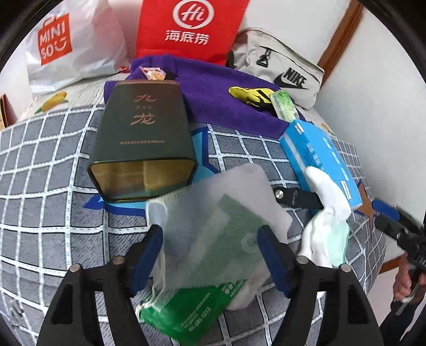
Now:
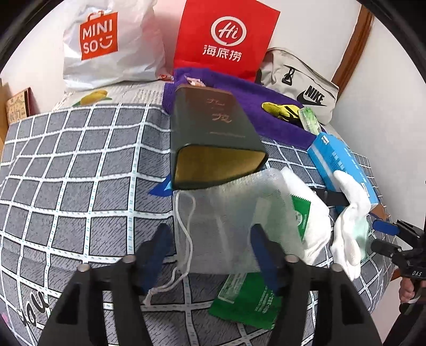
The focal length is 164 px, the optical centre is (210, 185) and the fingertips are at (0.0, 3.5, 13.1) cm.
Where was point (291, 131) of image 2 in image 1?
[256, 119]
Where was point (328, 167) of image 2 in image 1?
[302, 160]
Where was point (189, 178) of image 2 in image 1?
[115, 193]
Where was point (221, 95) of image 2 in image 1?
[160, 88]
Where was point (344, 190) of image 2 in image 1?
[317, 191]
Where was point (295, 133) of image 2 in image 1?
[261, 122]
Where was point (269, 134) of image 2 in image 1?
[228, 124]
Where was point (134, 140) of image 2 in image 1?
[74, 150]
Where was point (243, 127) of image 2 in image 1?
[168, 129]
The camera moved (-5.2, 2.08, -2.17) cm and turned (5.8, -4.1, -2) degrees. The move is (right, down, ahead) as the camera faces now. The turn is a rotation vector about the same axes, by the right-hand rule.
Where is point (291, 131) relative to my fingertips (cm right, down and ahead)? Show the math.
Same point in image 1: (256, 119)
Lens distortion: too large to triangulate
Depth ~ 24.7 cm
Right of the camera ~ 14.0 cm
Down from the camera ~ -9.3 cm
Offset = (right, down, depth) - fingertips = (14.0, -9.3, 24.7) - (0.0, 3.5, 13.1) = (14.0, -12.8, 11.6) cm
Would closing now pinch that exact spot? no
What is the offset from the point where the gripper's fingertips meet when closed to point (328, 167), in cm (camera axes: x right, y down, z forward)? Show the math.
Same point in image 1: (302, 160)
Lens distortion: too large to triangulate
Depth ~ 22.4 cm
Right of the camera ~ 20.2 cm
Down from the camera ~ -3.0 cm
Offset = (right, down, depth) - fingertips = (20.2, -3.0, 22.4) - (0.0, 3.5, 13.1) = (20.2, -6.5, 9.3) cm
Would closing now pinch that exact spot? no
